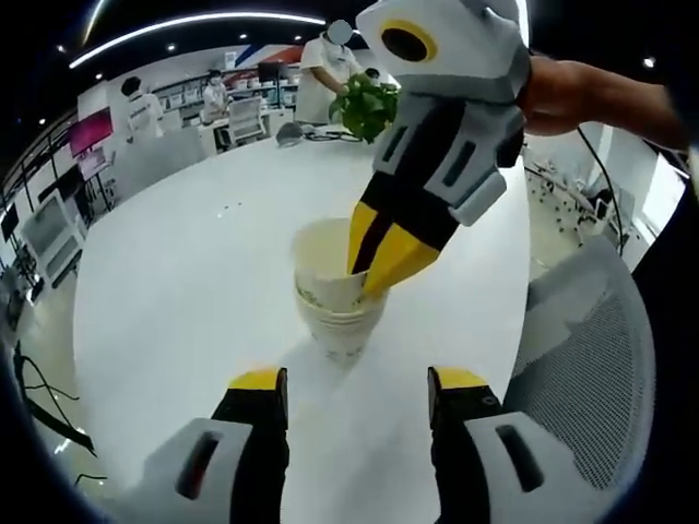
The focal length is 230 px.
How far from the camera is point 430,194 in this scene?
10.6 centimetres

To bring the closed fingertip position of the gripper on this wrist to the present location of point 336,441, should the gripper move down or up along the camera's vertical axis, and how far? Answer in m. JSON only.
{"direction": "down", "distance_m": 0.121}

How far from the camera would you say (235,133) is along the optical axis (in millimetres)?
2290

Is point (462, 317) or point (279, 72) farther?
point (279, 72)

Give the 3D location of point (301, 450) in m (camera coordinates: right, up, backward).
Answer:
(-0.050, -0.179, -0.162)

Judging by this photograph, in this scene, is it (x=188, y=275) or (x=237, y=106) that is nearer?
(x=188, y=275)

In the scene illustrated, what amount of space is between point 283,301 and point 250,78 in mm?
5717

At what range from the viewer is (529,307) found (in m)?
0.327

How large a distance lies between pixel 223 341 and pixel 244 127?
9.948 feet

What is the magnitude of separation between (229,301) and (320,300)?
8.14 inches

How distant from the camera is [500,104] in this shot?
74 mm

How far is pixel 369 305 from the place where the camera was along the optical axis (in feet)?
0.511

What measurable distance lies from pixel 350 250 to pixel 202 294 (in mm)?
272

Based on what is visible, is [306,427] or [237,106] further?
[237,106]

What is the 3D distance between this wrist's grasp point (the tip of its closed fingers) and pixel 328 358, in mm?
132

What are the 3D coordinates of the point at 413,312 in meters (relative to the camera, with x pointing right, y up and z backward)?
(0.076, -0.065, -0.290)

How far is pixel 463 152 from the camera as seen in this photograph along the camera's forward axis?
0.307ft

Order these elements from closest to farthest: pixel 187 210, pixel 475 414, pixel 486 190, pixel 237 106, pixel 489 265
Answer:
pixel 475 414 < pixel 486 190 < pixel 489 265 < pixel 187 210 < pixel 237 106

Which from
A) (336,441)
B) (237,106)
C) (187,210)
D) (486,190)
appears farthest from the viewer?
(237,106)

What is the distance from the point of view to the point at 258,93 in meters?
3.785

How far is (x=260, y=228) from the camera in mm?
412

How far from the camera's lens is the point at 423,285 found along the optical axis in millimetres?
325

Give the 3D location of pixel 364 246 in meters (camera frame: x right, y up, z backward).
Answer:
(0.006, 0.010, -0.142)

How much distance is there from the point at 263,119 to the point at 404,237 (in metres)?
3.342

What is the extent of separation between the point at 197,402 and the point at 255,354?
98 mm

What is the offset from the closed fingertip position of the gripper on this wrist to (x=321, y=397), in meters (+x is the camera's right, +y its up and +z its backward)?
(-0.031, -0.088, -0.082)

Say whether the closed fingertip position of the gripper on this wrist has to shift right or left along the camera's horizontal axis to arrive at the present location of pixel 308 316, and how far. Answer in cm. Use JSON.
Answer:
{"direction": "left", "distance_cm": 3.1}
